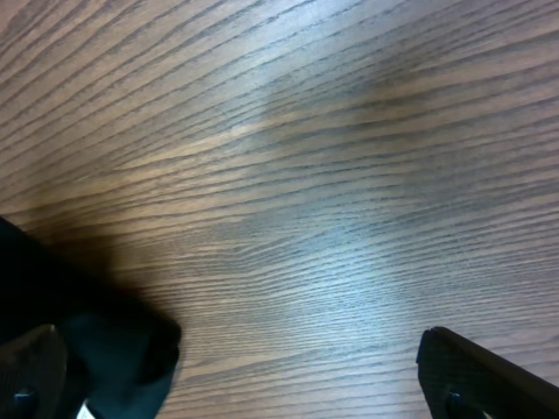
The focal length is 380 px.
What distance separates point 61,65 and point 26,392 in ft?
0.654

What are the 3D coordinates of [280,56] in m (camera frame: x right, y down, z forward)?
(0.000, -0.077, 0.190)

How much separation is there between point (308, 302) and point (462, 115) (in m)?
0.141

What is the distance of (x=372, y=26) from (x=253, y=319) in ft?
0.638

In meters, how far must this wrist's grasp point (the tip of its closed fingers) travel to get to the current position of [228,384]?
0.234

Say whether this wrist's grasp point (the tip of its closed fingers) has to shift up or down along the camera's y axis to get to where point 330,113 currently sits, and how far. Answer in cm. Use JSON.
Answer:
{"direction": "up", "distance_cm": 8.4}

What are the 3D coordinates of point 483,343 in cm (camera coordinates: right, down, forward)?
(12.3, 8.1, 24.1)

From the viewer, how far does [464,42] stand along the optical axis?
0.176 meters

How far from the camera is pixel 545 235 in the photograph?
0.678ft

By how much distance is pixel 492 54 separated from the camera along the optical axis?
17.6 cm

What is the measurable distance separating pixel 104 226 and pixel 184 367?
13.4 centimetres

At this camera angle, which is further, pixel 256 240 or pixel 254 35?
pixel 256 240

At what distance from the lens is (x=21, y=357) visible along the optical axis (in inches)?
2.83

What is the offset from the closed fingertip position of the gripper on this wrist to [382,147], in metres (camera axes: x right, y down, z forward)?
(0.063, -0.067, 0.107)

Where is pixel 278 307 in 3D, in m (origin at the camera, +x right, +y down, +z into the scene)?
(-0.001, 0.067, 0.258)

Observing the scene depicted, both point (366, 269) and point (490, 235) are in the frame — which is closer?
point (490, 235)

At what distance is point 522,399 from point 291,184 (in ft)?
0.532

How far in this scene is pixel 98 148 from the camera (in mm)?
229

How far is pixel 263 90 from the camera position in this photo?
0.198 metres

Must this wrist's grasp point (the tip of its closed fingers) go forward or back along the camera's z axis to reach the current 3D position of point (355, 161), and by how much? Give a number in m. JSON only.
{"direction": "forward", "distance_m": 0.112}

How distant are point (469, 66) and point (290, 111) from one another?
0.084 m

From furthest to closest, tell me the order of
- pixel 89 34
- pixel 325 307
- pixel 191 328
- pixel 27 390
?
pixel 191 328 → pixel 325 307 → pixel 89 34 → pixel 27 390

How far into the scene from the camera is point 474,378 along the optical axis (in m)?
0.078

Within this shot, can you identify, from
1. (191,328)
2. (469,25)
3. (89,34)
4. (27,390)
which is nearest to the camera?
(27,390)

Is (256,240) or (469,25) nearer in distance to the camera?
(469,25)

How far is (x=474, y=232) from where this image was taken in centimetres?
21.2

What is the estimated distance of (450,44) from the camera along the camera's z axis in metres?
0.177
